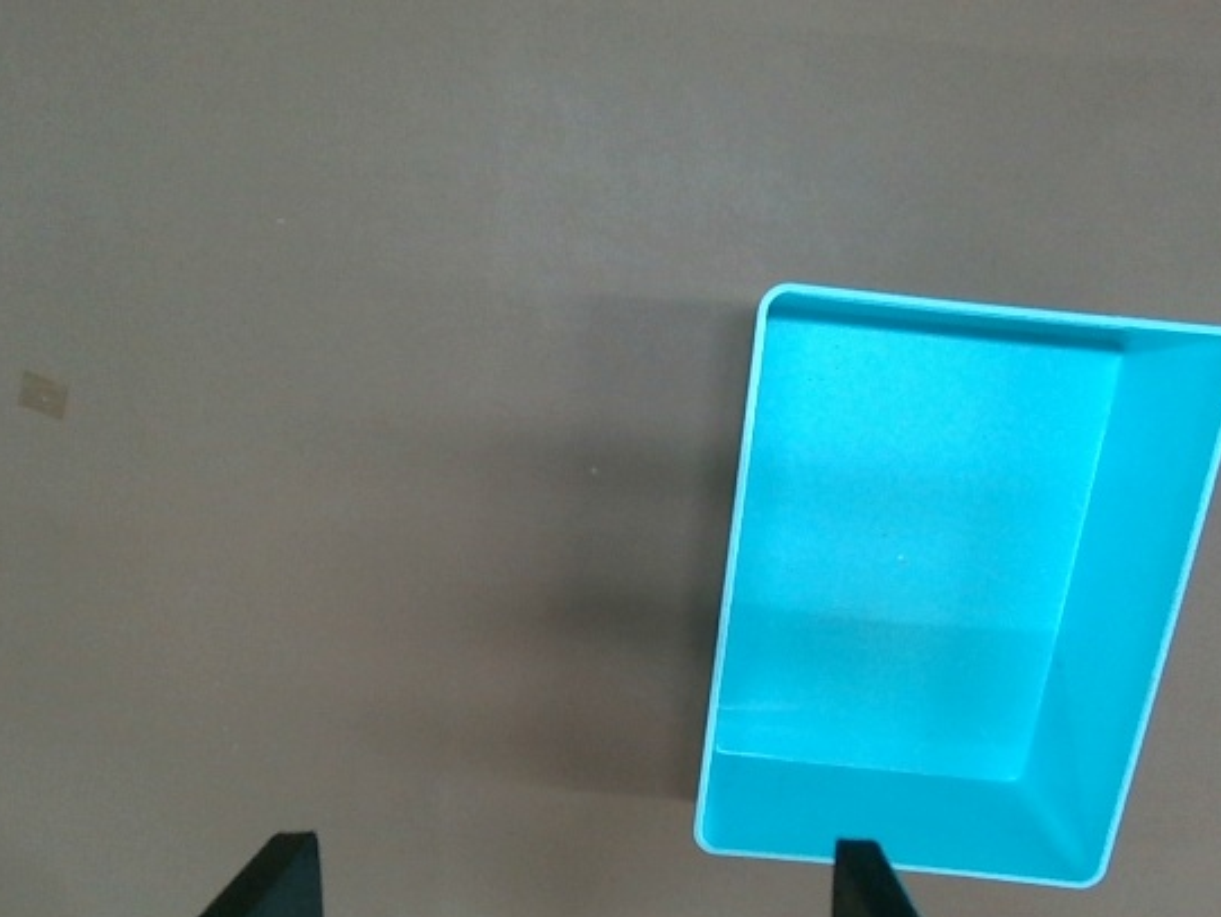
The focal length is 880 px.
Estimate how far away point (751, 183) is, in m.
0.503
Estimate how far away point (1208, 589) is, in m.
0.556
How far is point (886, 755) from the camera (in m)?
0.593
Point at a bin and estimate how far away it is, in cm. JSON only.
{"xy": [965, 584], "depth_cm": 56.0}
